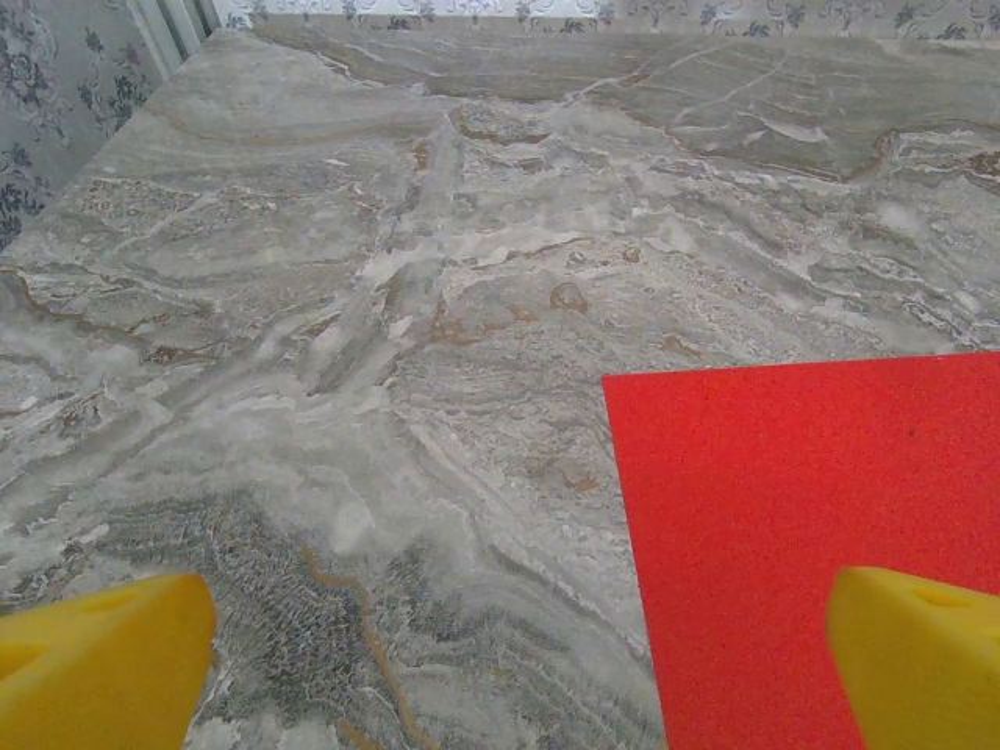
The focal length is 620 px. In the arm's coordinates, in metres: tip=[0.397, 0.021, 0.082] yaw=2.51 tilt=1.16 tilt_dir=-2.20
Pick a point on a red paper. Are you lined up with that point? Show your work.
Red paper: pixel (772, 477)
Spot straight below the gripper: (521, 708)
Error right in the picture: about 0.073 m
Error up in the picture: about 0.060 m
Picture right, in the arm's axes = (cos(yaw), sin(yaw)) = (cos(2.51), sin(2.51)) = (-0.807, 0.590)
Picture up, in the arm's axes = (-sin(yaw), cos(yaw)) = (-0.590, -0.807)
Move = error right * picture right + error up * picture up = 0.073 * (-0.807, 0.590) + 0.060 * (-0.590, -0.807) = (-0.094, -0.005) m
New position = tip + move = (0.397, 0.021) + (-0.094, -0.005) = (0.303, 0.016) m
Length of the move = sqrt((-0.094)^2 + (-0.005)^2) = 0.094 m
Lined up (within 0.02 m)? 0.094 >= 0.02, so no
